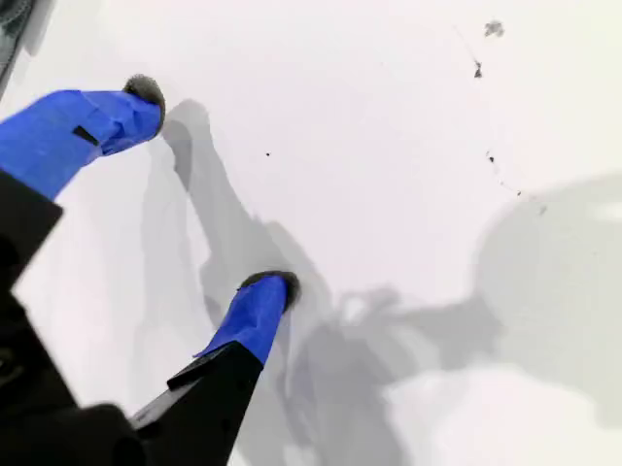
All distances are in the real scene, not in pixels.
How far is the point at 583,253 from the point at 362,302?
5.4 centimetres
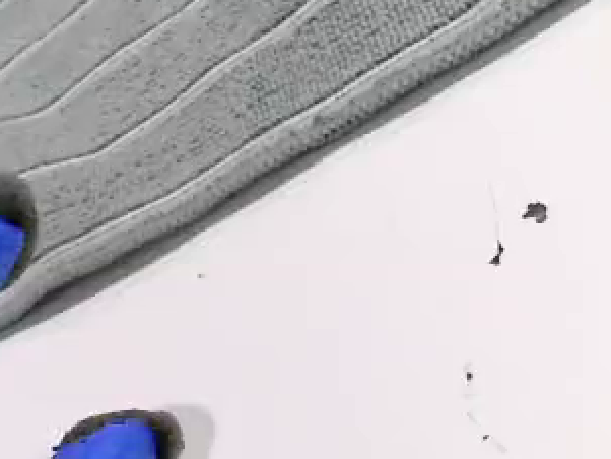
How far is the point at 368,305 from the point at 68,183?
7.2 centimetres
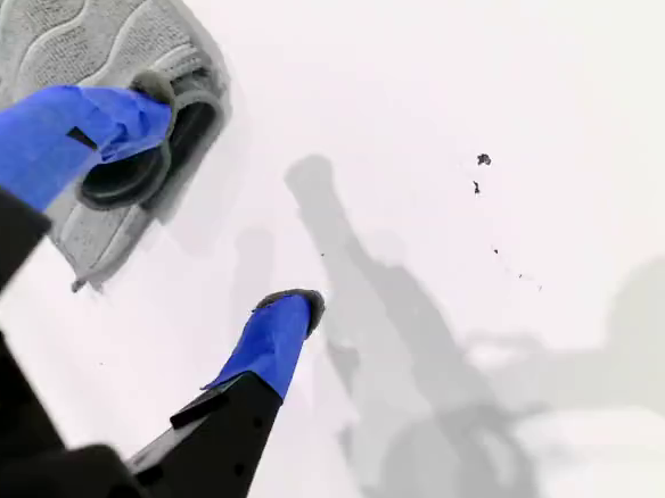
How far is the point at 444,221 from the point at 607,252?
4.4 centimetres
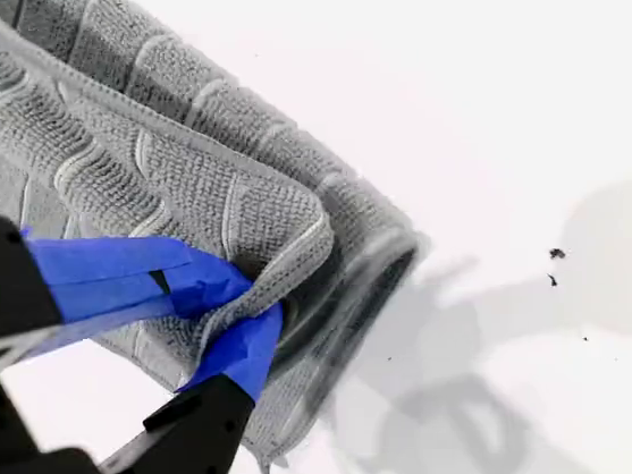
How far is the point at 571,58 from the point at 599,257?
5.3 centimetres
